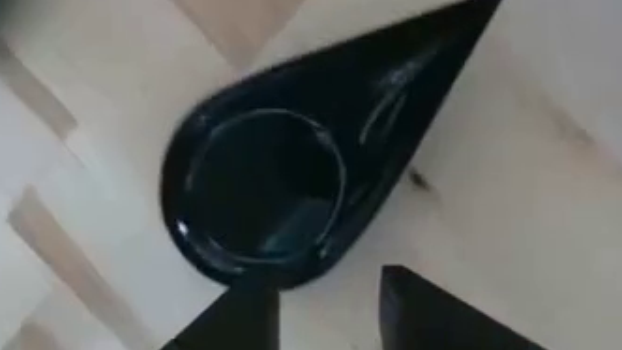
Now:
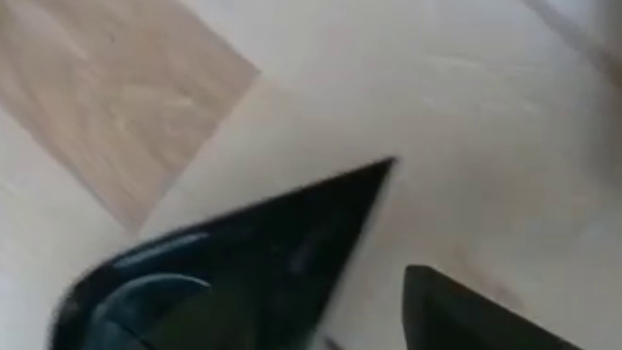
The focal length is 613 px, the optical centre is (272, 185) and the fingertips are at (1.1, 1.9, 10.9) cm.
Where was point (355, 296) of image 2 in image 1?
[443, 135]
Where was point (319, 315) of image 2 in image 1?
[412, 153]
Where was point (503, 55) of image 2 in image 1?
out of view
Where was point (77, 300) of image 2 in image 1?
[185, 133]
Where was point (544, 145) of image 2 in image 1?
out of view
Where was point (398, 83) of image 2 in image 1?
out of view
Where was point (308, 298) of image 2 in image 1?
[400, 135]
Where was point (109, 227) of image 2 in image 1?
[218, 63]
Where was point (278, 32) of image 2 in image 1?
out of view
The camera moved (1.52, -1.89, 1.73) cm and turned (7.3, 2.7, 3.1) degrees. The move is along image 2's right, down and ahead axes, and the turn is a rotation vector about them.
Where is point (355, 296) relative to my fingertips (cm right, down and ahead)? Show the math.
In image 1: (443, 135)
Lens distortion: small
With the camera's turn undone = (443, 135) rotated by (-7.3, -2.7, -3.1) degrees = (411, 205)
Parallax in y = 205 − 296 = -91 px
Pixels from centre = 205 − 185 = 20 px
Depth = (focal length × move down − pixels from centre × move ahead) / parallax = (613 × (-1.89) − 20 × 1.73) / (-91) = (-1158.57 − 34.6) / (-91) = -1193.17 / (-91) = 13.1 cm
Right of the camera = (x − centre x) × depth / focal length = (355 − 272) × 13.1 / 613 = 1.8 cm
Down from the camera = (y − centre y) × depth / focal length = (296 − 185) × 13.1 / 613 = 2.4 cm
Offset = (right, down, depth) − fingertips = (1.8, 2.4, 13.1) − (1.1, 1.9, 10.9) = (0.7, 0.5, 2.2) cm
Between the fingers? no
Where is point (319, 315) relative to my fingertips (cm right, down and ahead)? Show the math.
In image 1: (412, 153)
Lens distortion: small
With the camera's turn undone = (412, 153) rotated by (-7.3, -2.7, -3.1) degrees = (382, 224)
Parallax in y = 224 − 315 = -91 px
Pixels from centre = 224 − 185 = 39 px
Depth = (focal length × move down − pixels from centre × move ahead) / parallax = (613 × (-1.89) − 39 × 1.73) / (-91) = (-1158.57 − 67.47) / (-91) = -1226.04 / (-91) = 13.5 cm
Right of the camera = (x − centre x) × depth / focal length = (319 − 272) × 13.5 / 613 = 1.0 cm
Down from the camera = (y − centre y) × depth / focal length = (315 − 185) × 13.5 / 613 = 2.9 cm
Offset = (right, down, depth) − fingertips = (1.0, 2.9, 13.5) − (1.1, 1.9, 10.9) = (-0.1, 1.0, 2.6) cm
Between the fingers? no
